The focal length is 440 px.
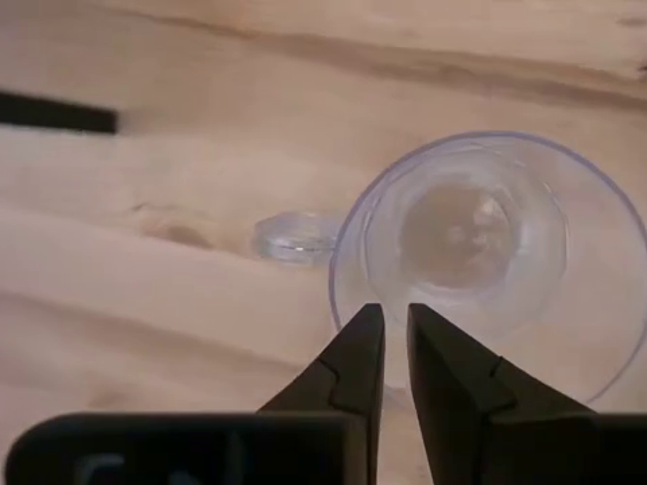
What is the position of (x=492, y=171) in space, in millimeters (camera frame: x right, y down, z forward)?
(67, -28, 169)

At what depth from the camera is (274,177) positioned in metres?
0.19

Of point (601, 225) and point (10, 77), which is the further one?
point (10, 77)

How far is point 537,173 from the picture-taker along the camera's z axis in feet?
0.55

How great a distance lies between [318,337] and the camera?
0.642 feet

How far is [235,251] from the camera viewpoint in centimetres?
19.5

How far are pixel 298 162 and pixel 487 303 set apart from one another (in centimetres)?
9.9

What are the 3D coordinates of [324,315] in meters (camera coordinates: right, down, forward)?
(0.001, 0.032, 0.193)

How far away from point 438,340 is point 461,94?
4.63 inches

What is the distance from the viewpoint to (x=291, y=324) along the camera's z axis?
0.20m

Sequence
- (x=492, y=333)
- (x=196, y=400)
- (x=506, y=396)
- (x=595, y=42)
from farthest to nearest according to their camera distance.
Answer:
(x=196, y=400) → (x=492, y=333) → (x=595, y=42) → (x=506, y=396)

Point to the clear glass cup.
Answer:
[491, 256]

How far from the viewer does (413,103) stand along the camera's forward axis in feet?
0.56

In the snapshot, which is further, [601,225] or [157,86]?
[157,86]

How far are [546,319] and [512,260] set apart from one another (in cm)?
3.0

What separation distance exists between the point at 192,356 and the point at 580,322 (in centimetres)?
17.3

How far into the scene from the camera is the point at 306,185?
184 mm

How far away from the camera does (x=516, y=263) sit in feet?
0.57
